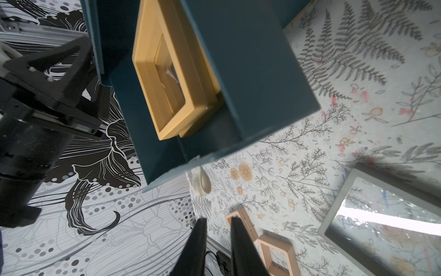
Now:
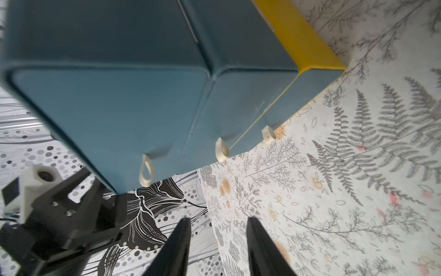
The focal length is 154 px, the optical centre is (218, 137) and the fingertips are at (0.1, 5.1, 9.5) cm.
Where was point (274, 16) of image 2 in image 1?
out of view
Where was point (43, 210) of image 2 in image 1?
[18, 72]
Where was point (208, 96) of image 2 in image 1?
out of view
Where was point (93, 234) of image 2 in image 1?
[77, 110]
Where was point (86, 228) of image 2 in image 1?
[70, 98]
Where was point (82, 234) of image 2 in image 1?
[67, 102]
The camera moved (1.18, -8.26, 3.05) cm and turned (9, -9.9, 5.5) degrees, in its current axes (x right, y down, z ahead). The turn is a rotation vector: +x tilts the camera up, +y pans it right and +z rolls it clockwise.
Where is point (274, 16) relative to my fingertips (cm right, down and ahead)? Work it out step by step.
In image 1: out of view, so can't triangulate
Estimated depth ≈ 13.9 cm
Right of the camera ≈ 5.1 cm
Down from the camera ≈ -10.2 cm
From the fingertips = (right, down, depth) - fingertips = (5.1, -10.2, 13.9) - (0.1, 5.1, 9.5) = (5.0, -15.3, 4.4) cm
Would the fingertips close on that exact spot? no
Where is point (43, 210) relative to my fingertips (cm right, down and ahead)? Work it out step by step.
In image 1: (18, 72)
Lens distortion: small, but non-square pixels can throw off triangulation
Estimated depth ≈ 15.5 cm
Right of the camera ≈ -17.7 cm
Down from the camera ≈ 6.8 cm
From the fingertips = (right, down, depth) - fingertips = (-17.7, 6.8, 15.5) - (0.1, 5.1, 9.5) = (-17.8, 1.7, 6.0) cm
Would the fingertips close on that exact spot? no
